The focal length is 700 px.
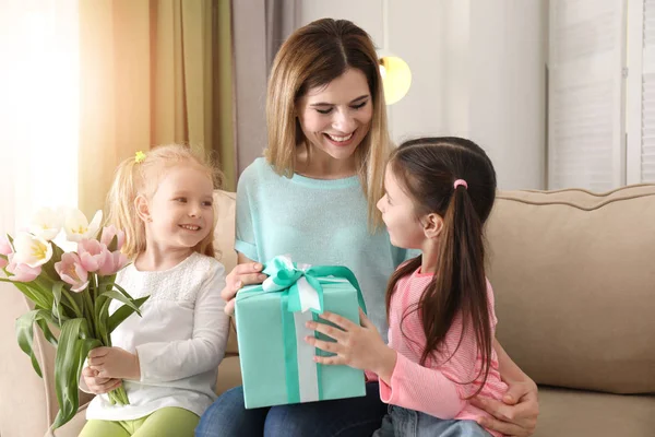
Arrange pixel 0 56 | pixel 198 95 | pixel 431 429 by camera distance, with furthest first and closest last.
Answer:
pixel 198 95, pixel 0 56, pixel 431 429

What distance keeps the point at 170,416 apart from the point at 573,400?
0.88 m

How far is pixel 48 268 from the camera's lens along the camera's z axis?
127 centimetres

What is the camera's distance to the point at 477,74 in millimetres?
3268

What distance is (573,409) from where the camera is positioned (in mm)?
1526

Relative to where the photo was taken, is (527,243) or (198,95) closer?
(527,243)

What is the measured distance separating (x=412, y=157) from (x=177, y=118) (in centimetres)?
179

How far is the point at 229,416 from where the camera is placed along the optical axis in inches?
50.0

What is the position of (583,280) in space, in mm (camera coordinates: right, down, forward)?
(577, 139, 1588)

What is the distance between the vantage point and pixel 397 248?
1.59 m

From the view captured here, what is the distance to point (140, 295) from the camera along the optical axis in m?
1.55

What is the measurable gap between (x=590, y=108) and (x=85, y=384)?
8.40 feet

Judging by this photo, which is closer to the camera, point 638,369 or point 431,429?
point 431,429

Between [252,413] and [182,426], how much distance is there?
0.17 meters

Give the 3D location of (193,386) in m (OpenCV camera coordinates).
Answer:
(-0.28, 0.35, 1.48)

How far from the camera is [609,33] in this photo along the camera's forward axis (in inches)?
120

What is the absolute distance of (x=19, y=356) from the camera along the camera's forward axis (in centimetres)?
151

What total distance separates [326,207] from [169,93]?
1.45 m

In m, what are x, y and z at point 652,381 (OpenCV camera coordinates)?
(0.72, 0.36, 1.56)

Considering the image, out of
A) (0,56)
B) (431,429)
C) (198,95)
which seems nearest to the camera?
(431,429)

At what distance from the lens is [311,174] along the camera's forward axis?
162cm

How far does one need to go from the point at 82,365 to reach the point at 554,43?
9.16 feet

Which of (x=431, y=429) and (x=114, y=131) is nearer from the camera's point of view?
(x=431, y=429)
